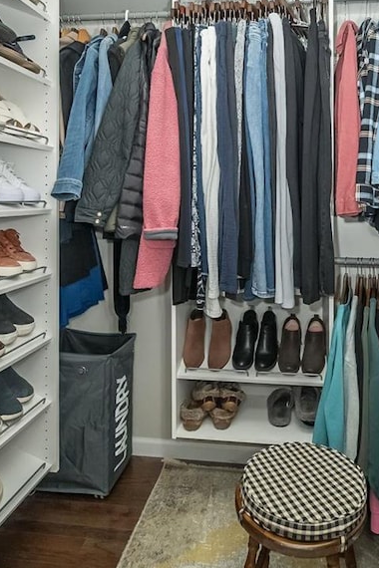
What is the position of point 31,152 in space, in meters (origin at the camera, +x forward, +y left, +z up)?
(1.87, 0.59, 0.50)

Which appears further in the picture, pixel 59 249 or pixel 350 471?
pixel 59 249

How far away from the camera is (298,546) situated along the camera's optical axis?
115cm

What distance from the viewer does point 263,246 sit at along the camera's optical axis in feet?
5.75

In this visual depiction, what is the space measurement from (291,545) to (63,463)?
47.6 inches

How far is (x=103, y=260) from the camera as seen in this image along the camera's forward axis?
7.81 feet

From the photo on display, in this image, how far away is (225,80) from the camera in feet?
5.60

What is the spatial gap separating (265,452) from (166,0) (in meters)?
1.82

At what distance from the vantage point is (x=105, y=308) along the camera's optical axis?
2.44m

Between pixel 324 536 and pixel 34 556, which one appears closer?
pixel 324 536

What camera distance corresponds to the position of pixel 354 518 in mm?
1177

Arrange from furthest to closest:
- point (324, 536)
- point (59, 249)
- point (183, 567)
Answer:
point (59, 249), point (183, 567), point (324, 536)

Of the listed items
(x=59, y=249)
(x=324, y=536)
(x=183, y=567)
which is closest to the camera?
(x=324, y=536)

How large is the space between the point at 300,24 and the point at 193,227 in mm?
900

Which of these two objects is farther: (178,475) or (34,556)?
(178,475)

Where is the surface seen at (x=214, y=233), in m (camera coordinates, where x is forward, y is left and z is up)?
(1.76, -0.09, 0.18)

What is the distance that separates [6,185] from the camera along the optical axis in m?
1.60

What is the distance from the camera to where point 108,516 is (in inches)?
78.5

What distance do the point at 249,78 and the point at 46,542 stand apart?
1.78m

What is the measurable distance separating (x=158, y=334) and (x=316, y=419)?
0.86 meters

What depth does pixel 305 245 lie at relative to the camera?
67.4 inches

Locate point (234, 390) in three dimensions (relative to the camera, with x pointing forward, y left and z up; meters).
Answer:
(2.30, -0.21, -0.47)

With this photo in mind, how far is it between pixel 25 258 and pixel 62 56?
2.80 feet
